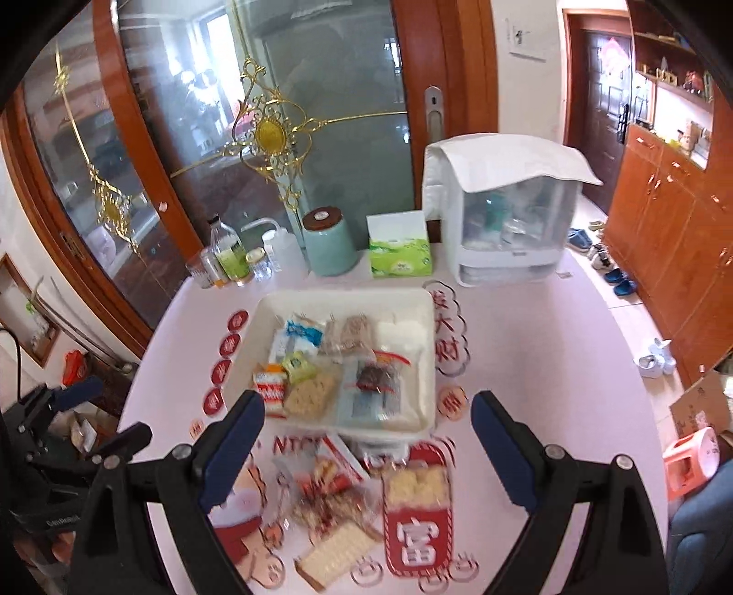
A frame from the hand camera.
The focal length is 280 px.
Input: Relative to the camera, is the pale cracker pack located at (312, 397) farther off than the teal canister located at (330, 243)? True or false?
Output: false
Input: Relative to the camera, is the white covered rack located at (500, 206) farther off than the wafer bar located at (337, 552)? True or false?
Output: true
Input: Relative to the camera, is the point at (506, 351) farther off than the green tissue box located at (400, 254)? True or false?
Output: false
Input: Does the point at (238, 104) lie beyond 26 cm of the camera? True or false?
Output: true
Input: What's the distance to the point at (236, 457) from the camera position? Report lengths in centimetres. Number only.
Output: 7.9
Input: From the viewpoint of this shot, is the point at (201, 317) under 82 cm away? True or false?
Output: true
